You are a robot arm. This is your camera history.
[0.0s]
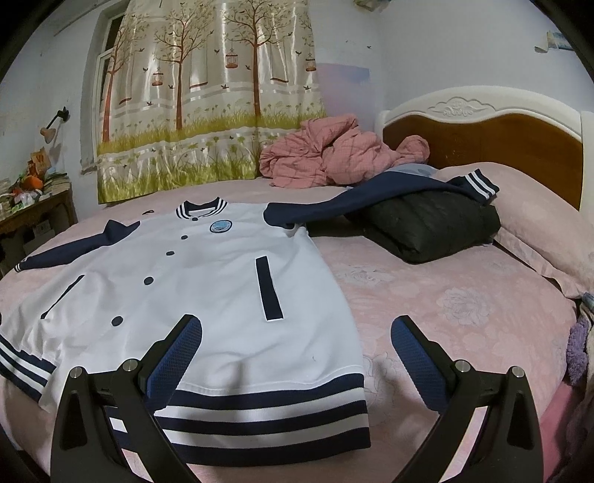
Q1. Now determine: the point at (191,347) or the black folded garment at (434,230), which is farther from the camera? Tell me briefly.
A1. The black folded garment at (434,230) sits farther back.

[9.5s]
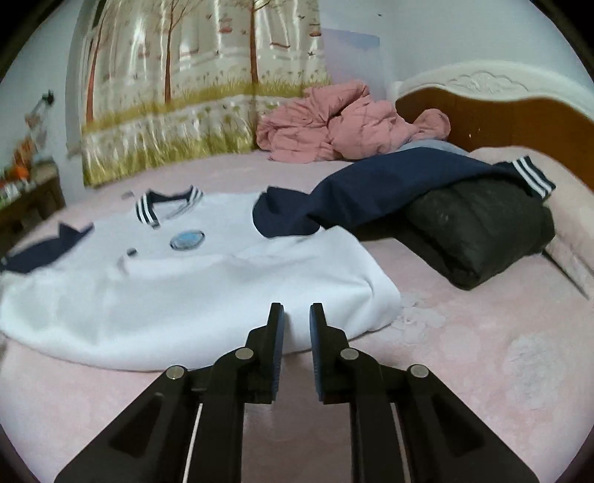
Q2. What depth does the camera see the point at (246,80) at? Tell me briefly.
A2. The point at (246,80) sits about 905 mm away.

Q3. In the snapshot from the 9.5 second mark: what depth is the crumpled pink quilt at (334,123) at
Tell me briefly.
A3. It's 786 mm away.

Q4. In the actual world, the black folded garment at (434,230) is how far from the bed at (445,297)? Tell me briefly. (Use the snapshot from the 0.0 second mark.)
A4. It's about 124 mm.

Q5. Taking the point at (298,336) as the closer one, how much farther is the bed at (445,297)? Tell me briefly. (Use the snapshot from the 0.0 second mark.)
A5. Depth difference is 41 mm.

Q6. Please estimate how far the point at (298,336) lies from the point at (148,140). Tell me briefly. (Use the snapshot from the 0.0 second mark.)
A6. It comes to 1453 mm.

